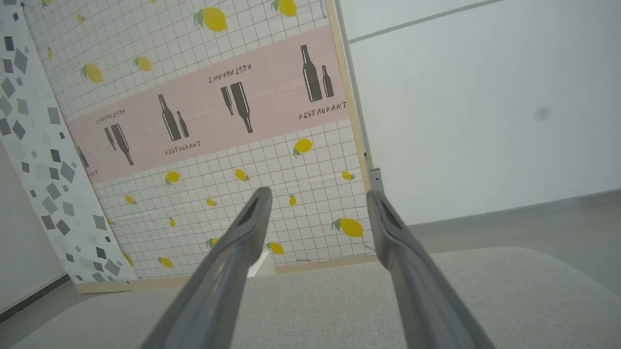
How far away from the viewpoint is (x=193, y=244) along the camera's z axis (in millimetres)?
1022

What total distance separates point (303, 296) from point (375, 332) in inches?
4.93

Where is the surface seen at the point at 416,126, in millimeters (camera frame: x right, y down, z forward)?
(395, -174, 890)

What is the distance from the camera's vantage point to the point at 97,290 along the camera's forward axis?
4.009 ft

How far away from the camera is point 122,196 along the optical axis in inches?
40.37

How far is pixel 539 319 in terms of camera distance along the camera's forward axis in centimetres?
25.4

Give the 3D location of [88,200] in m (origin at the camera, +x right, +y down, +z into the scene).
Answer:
(-1.017, 0.128, 1.068)

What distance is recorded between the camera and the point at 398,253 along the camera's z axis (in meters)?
0.077

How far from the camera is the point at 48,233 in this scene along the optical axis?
1186 millimetres

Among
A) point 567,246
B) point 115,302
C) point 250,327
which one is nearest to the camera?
point 250,327

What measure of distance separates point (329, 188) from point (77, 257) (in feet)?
4.470

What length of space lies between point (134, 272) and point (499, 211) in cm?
162.9

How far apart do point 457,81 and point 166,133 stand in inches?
42.24

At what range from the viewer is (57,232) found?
3.831 feet

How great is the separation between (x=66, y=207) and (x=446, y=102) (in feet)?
5.685

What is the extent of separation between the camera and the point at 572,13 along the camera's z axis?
0.711 m

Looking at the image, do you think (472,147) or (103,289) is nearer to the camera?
(472,147)

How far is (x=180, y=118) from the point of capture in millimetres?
876

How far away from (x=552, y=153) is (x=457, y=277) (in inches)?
32.87

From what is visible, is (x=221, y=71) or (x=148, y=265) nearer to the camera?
(x=221, y=71)

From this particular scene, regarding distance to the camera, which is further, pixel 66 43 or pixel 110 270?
pixel 110 270

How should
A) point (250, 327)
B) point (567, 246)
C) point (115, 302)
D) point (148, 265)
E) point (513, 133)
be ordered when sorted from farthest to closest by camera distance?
point (148, 265) → point (513, 133) → point (567, 246) → point (115, 302) → point (250, 327)

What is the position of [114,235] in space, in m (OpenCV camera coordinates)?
(-0.912, 0.291, 1.094)
